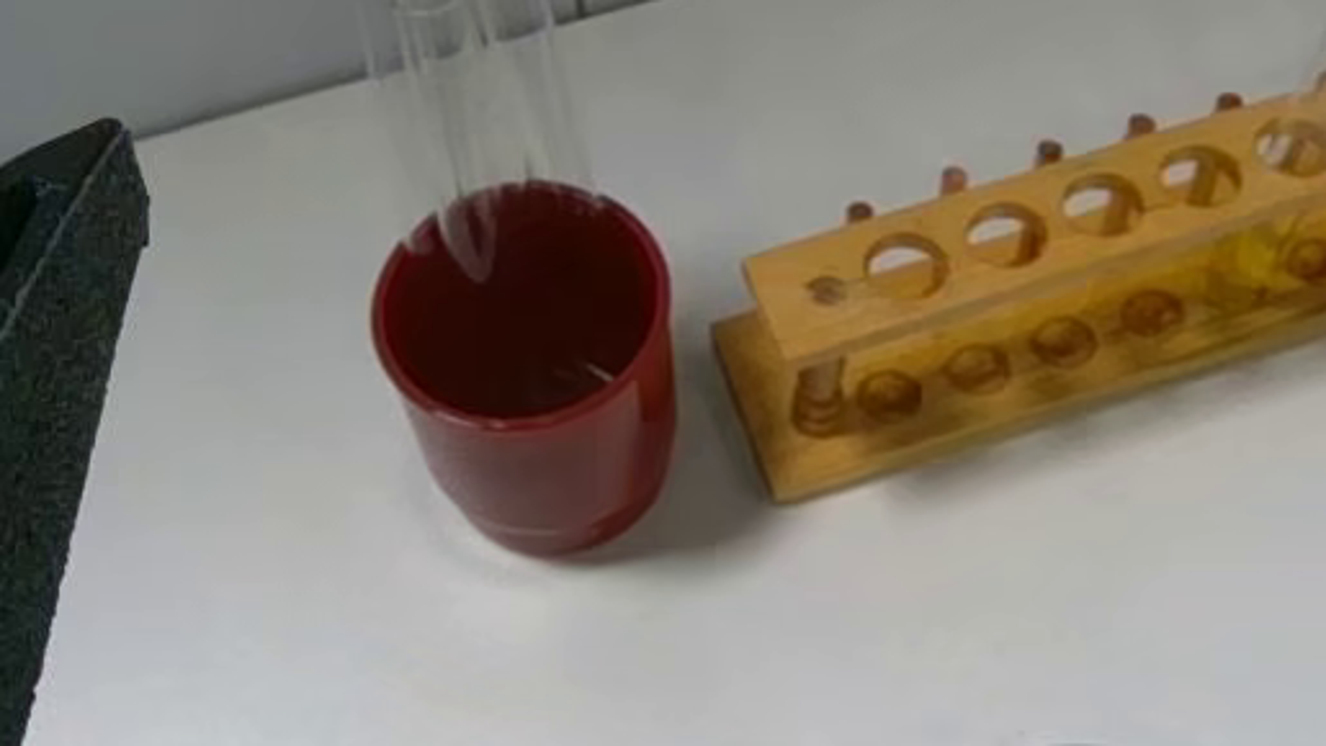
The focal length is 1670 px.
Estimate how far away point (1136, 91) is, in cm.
59.9
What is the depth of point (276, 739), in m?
0.48
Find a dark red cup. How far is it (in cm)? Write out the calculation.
Pixel: (531, 348)
Edges: (471, 198), (621, 531)
Size in pixels = √((621 − 471)² + (531 − 198)²) = 365 px
True size ≈ 10.9 cm
Distance from the camera = focal length × true size ÷ size in pixels = 1670 × 10.9 ÷ 365 = 49.9 cm
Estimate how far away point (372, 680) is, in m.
0.49
